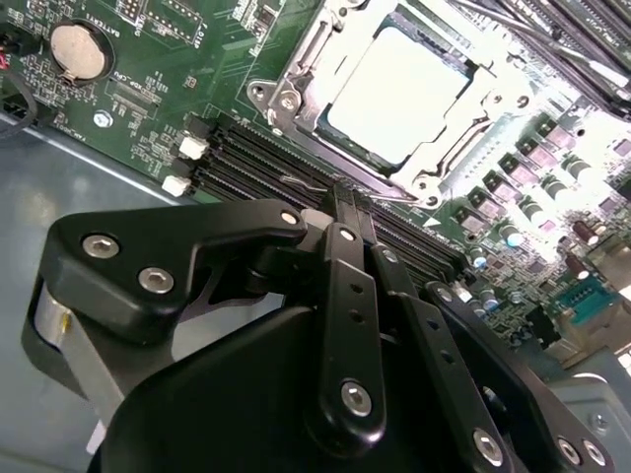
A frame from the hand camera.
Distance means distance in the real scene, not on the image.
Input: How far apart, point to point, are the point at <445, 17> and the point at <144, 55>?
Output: Around 0.116 meters.
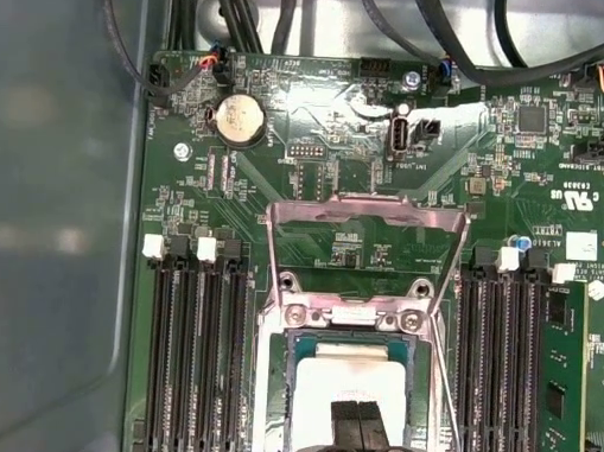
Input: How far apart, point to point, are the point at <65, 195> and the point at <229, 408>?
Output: Around 0.102 meters.
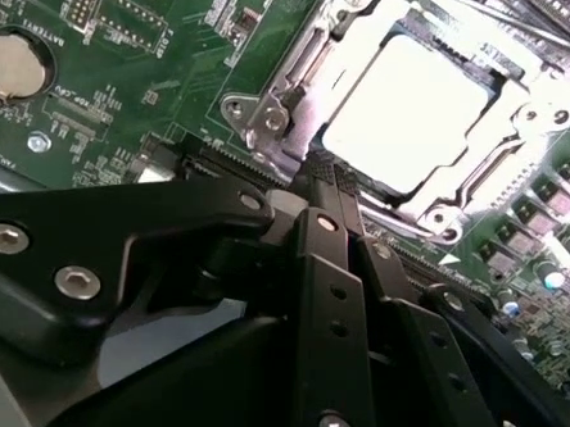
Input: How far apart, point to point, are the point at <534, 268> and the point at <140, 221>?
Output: Around 0.171 meters.
